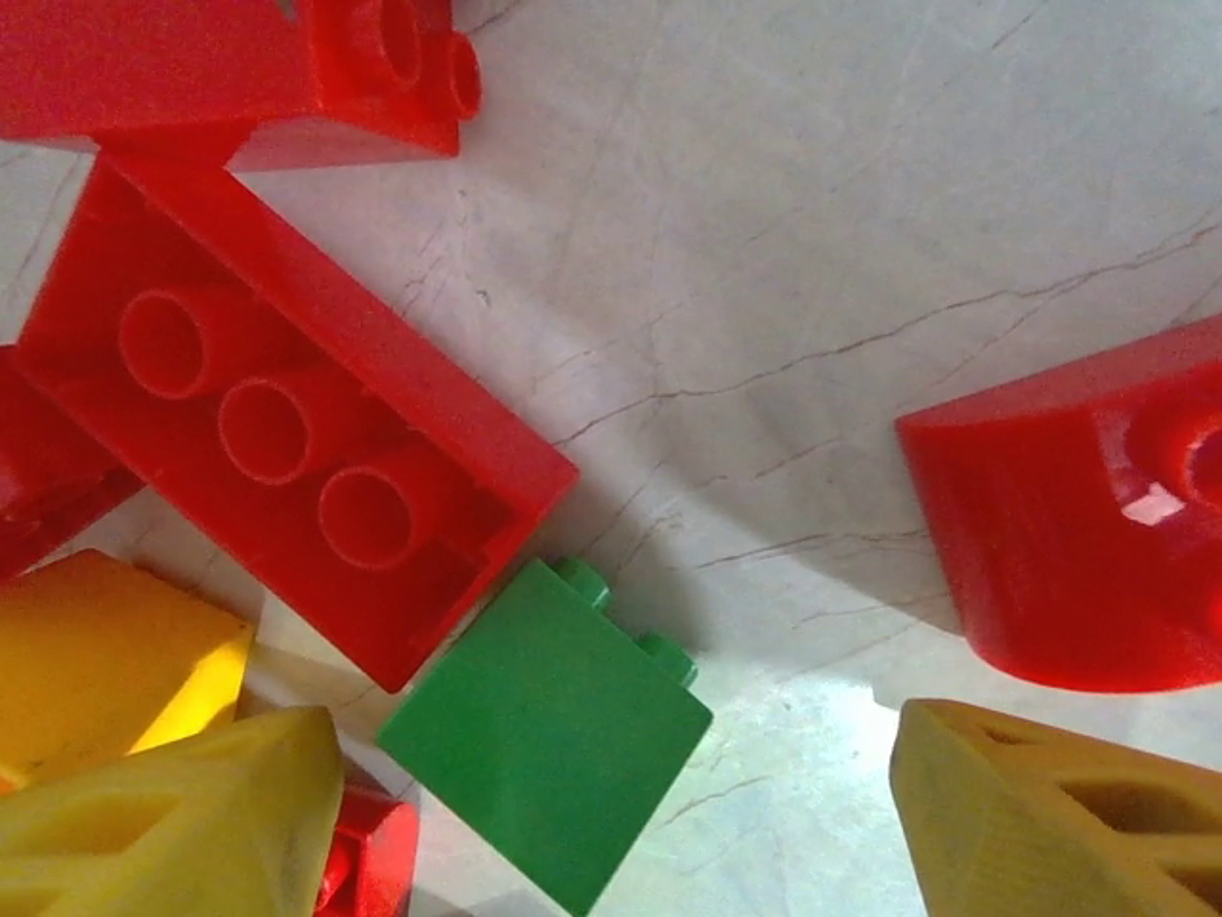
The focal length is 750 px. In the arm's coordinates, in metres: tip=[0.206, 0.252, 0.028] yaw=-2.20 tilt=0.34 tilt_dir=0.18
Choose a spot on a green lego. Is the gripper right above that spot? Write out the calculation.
Green lego: pixel (554, 726)
Going straight down, the gripper lands at: (614, 744)
Offset right in the image ≈ -0.007 m
Offset up in the image ≈ 0.004 m
Image right, in the arm's axes = (cos(yaw), sin(yaw)) = (cos(-2.20), sin(-2.20)) = (-0.589, -0.808)
Image up, in the arm's axes = (-sin(yaw), cos(yaw)) = (0.808, -0.589)
Move = offset right * image right + offset up * image up = -0.007 * (-0.589, -0.808) + 0.004 * (0.808, -0.589) = (0.007, 0.003) m
Target = tip + move = (0.206, 0.252) + (0.007, 0.003) = (0.213, 0.255) m
Length of the move = sqrt(0.007^2 + 0.003^2) = 0.008 m
Lined up (within 0.02 m)? 0.008 < 0.02, so yes
